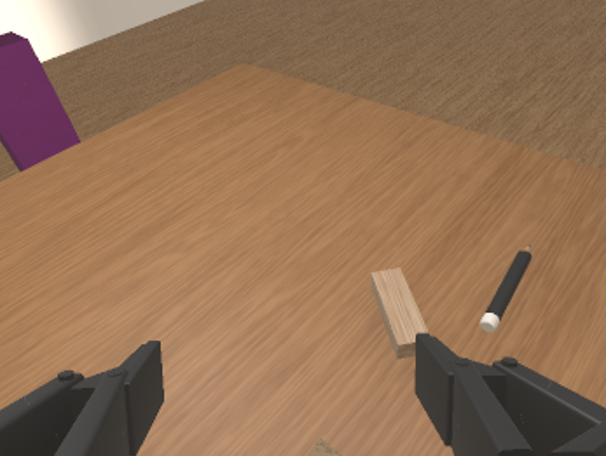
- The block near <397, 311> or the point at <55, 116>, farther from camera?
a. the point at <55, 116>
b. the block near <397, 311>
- a.
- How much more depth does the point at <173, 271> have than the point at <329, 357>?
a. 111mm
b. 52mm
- a.
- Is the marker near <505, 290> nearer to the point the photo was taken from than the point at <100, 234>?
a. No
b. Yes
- b.
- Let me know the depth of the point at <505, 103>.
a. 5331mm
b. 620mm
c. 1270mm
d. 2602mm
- d.
